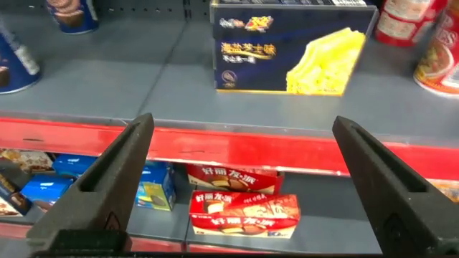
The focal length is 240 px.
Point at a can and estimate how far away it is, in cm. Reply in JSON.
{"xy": [74, 14], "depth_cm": 39.3}
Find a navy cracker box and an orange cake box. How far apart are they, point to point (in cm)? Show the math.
Navy cracker box: at (290, 42), depth: about 24.0 cm
Orange cake box: at (238, 214), depth: about 48.4 cm
Offset in the image plane: about 26.9 cm
Depth offset = 48.4 - 24.0 = 24.4 cm
Distance = sqrt(offset in the image plane^2 + depth offset^2) = sqrt(26.9^2 + 24.4^2) = 36.3 cm
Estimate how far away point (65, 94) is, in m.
0.29
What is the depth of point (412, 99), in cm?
28.6
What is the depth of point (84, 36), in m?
0.41
